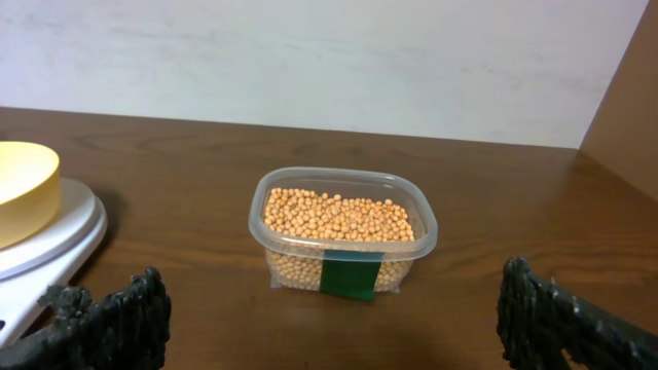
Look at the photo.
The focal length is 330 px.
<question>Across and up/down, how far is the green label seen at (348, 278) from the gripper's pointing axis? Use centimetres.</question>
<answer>Right: 1.8cm / down: 11.7cm.</answer>
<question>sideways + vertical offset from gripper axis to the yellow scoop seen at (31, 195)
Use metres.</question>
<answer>Left: 0.230m / down: 0.044m.</answer>
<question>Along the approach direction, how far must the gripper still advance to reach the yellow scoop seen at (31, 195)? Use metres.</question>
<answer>~0.156m.</answer>
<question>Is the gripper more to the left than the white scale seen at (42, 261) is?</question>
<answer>No.</answer>
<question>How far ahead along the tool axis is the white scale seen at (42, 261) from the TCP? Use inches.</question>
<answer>~5.6in.</answer>
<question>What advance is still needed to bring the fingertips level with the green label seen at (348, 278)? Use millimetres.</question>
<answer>~149mm.</answer>
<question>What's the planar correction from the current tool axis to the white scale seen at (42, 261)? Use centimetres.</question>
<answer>Left: 22.9cm / down: 9.7cm.</answer>
